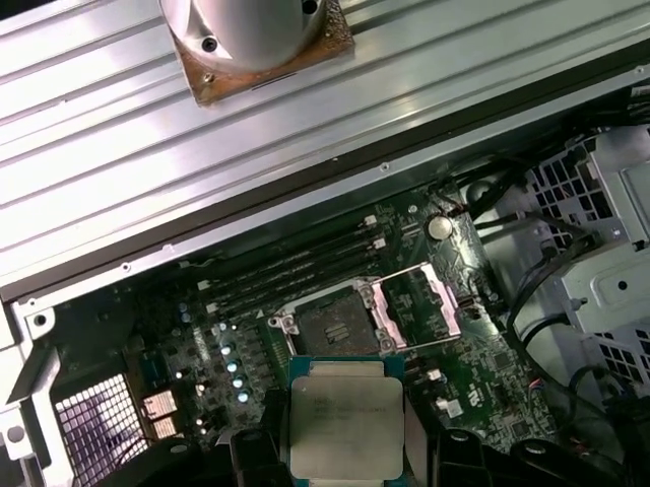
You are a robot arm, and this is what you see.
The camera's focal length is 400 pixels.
Q1. how far away is the cpu cover at (x=416, y=304) from the spot at (x=49, y=113)
Use mm. No need to be exact.
A1. 386

Q2. Distance of the spot at (x=369, y=138) from the lens? Use mm. No need to be exact.
A2. 371

Q3. Along the viewing direction, how far away is the cpu cover at (x=416, y=304)? Use mm. No need to be exact.
A3. 342

Q4. is the spot at (x=152, y=401) nearer to camera compared to the spot at (x=150, y=86)
True or false?
A4. True

Q5. Depth to the spot at (x=49, y=113), please. Use mm. No need to be exact.
A5. 380

